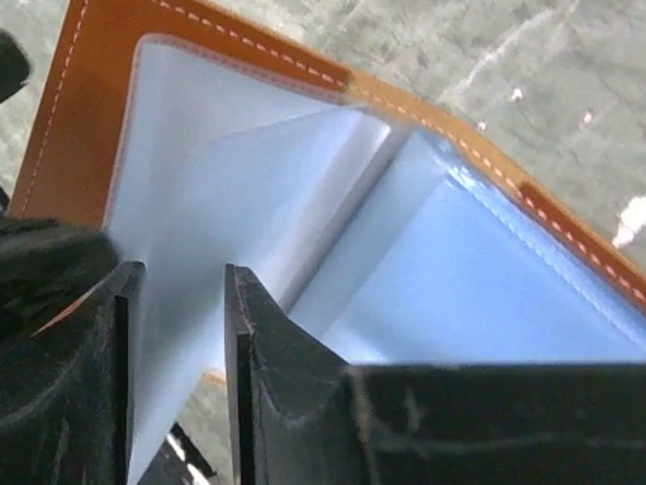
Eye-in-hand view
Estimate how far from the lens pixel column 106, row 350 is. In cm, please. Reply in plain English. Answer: From the lens, pixel column 106, row 350 is about 9.9 cm away.
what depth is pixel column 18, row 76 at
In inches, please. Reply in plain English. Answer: The depth of pixel column 18, row 76 is 4.6 in.
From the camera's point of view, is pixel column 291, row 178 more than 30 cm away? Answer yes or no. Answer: No.
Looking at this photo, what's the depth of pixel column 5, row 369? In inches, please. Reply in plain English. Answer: In this image, the depth of pixel column 5, row 369 is roughly 3.2 in.
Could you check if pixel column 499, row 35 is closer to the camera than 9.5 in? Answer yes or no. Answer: Yes.
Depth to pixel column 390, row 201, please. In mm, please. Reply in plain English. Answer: Seen from the camera, pixel column 390, row 201 lies at a depth of 152 mm.
